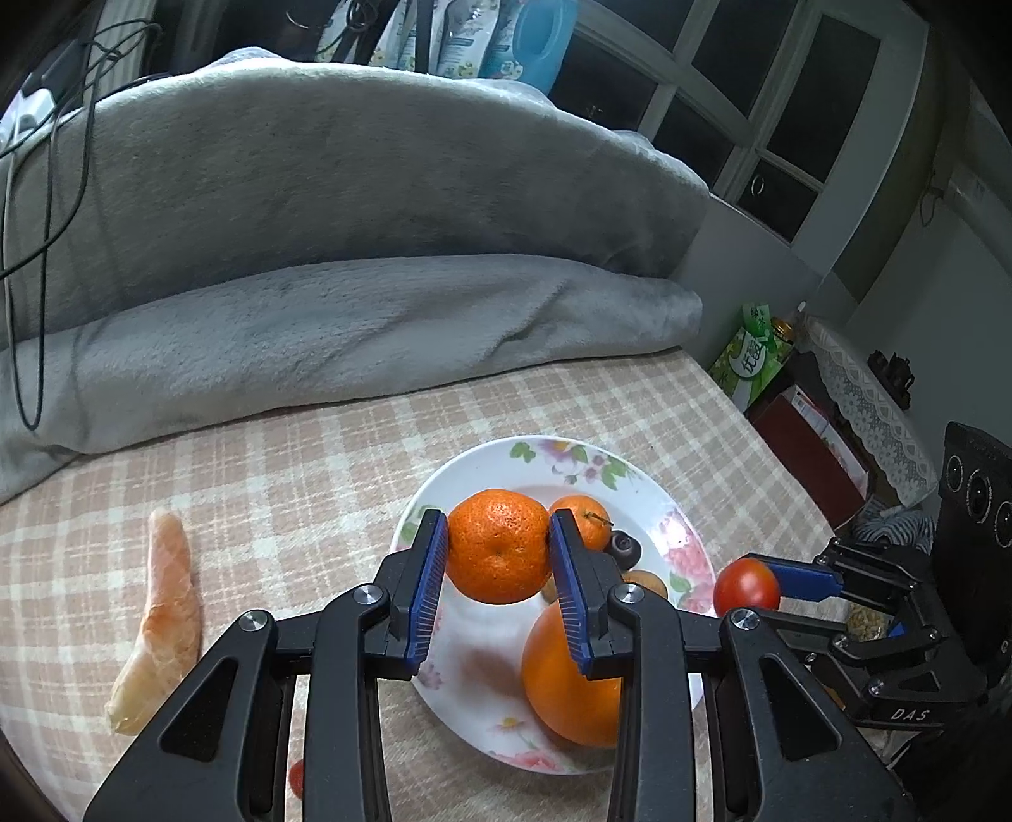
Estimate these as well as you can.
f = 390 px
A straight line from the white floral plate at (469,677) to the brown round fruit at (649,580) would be 0.105 m long.
